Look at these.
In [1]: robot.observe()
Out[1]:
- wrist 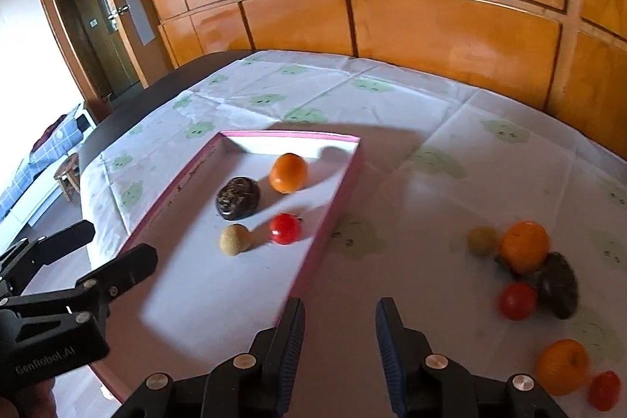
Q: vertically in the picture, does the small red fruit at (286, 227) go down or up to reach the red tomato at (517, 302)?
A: down
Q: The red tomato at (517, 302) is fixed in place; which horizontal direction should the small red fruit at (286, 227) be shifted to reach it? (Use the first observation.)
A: right
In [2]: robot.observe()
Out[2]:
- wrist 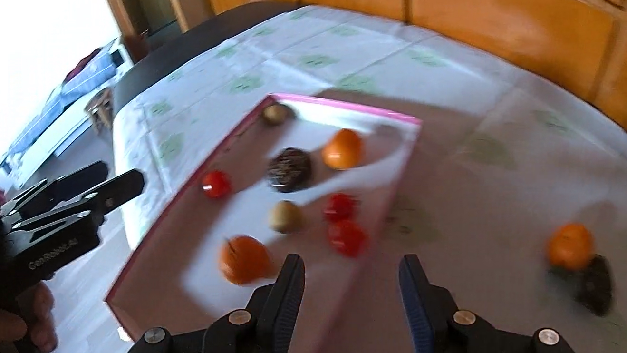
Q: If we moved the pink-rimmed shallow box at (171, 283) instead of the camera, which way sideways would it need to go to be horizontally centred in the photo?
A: right
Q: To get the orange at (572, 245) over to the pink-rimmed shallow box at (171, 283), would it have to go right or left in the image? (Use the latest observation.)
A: left
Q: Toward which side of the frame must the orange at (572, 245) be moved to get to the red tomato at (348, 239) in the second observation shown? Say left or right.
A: left
